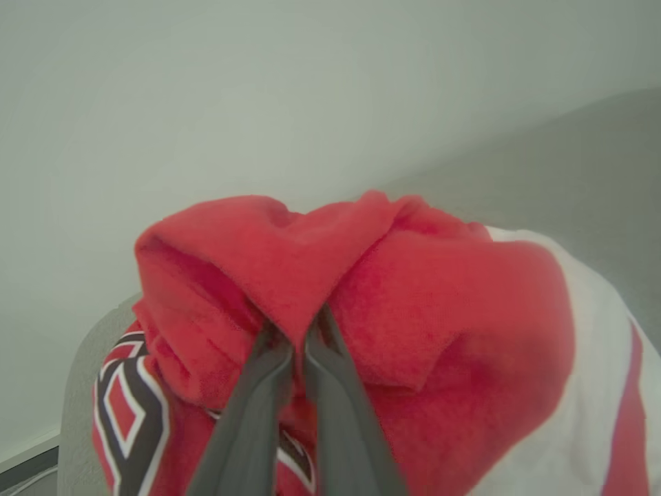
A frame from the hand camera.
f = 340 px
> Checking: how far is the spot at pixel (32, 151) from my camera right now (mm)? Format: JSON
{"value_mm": 359}
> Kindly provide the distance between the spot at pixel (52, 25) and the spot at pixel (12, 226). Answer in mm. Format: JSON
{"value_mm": 237}
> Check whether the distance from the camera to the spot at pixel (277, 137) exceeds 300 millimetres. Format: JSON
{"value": true}
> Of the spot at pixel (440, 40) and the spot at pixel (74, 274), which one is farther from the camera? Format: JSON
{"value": "spot at pixel (440, 40)"}
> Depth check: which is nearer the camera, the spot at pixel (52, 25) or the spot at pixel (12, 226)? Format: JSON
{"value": "spot at pixel (52, 25)"}
